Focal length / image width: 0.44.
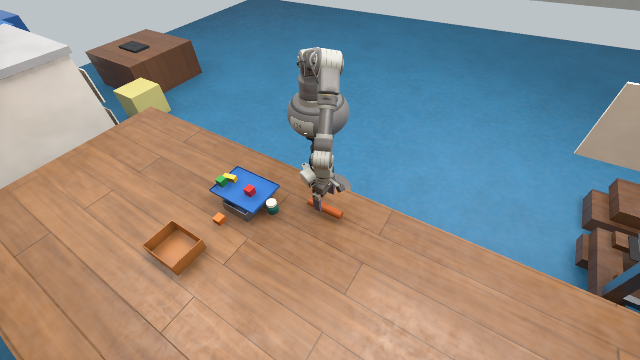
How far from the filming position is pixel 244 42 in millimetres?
4922

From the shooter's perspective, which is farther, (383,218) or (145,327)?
(383,218)

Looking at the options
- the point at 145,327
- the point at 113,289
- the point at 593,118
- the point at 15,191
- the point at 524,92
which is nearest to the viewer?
the point at 145,327

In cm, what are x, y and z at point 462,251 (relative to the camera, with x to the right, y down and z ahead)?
(53.2, 26.7, 108.8)

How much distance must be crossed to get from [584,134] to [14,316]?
4165mm

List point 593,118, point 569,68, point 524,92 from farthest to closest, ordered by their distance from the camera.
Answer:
point 569,68, point 524,92, point 593,118

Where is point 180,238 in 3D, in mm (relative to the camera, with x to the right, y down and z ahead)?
(-568, 238, 1185)

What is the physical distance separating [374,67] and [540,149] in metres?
2.256

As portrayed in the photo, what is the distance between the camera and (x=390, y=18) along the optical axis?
5391mm

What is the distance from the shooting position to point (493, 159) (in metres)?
2.655

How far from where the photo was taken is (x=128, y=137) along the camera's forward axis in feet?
5.576

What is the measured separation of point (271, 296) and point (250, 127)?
8.098 ft

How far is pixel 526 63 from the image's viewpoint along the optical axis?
3.909 metres

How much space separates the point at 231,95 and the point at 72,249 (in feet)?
9.397

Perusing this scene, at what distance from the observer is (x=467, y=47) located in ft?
14.273

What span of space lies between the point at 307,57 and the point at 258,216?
2.316 ft

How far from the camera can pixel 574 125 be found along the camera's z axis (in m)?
2.940

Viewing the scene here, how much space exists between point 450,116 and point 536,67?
69.31 inches

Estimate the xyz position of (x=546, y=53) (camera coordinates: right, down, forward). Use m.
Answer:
(3.178, -1.775, 4.086)

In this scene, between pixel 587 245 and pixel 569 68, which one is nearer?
pixel 587 245

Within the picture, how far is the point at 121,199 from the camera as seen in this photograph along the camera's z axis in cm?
135.8

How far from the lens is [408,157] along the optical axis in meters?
2.730

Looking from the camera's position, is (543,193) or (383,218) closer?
(383,218)
